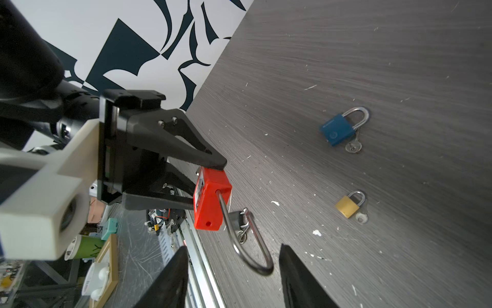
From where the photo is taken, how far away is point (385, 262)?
7.38 inches

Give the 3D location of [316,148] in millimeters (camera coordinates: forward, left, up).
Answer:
(281, -134, 11)

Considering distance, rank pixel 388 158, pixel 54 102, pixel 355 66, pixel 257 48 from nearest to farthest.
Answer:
pixel 54 102 < pixel 388 158 < pixel 355 66 < pixel 257 48

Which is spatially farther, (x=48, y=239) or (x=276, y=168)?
(x=276, y=168)

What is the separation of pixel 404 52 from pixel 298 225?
10.92 inches

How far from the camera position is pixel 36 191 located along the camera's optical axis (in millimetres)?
82

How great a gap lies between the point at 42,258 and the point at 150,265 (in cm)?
46.2

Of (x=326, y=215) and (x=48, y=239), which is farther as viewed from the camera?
(x=326, y=215)

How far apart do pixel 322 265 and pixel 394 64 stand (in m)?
0.283

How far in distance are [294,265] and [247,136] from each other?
1.088ft

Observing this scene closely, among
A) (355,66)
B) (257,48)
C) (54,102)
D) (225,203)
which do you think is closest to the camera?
(225,203)

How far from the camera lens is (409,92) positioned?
22.6cm

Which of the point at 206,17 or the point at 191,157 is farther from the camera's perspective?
the point at 206,17

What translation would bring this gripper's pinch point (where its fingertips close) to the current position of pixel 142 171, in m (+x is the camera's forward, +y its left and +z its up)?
(0.075, 0.090, 0.037)

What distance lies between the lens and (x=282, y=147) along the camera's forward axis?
0.324 m

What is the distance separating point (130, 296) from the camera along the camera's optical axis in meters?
0.474

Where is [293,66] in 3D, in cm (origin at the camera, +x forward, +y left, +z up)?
(37.7, -12.8, 18.2)

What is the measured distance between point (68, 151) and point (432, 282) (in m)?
0.317

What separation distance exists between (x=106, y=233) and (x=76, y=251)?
3.82 inches

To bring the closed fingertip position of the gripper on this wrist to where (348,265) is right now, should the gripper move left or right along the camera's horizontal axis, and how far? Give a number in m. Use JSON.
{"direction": "right", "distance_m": 0.138}

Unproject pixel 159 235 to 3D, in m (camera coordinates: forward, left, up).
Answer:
(0.481, 0.210, -0.207)

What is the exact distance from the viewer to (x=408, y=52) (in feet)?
0.796

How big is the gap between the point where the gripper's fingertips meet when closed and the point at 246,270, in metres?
0.234

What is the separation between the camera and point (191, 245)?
0.390m

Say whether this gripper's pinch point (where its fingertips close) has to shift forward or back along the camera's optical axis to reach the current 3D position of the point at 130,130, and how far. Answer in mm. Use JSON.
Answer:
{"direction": "forward", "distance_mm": 34}

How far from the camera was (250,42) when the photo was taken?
53.0 cm

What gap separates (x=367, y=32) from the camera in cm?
29.3
